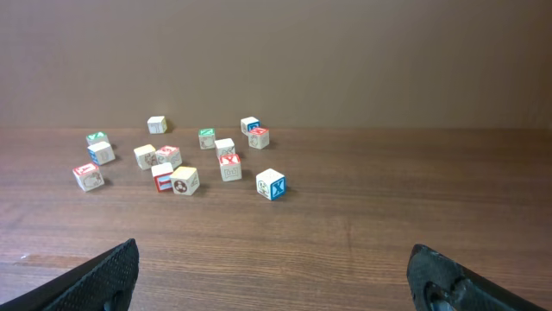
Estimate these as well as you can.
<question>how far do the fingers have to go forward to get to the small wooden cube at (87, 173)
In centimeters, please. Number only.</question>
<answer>31.1</answer>
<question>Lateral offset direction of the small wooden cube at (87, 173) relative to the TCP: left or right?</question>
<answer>left</answer>
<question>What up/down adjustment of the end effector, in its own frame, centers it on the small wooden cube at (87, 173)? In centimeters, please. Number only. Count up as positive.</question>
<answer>-13.6</answer>
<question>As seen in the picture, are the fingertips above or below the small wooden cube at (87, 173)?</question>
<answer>below</answer>
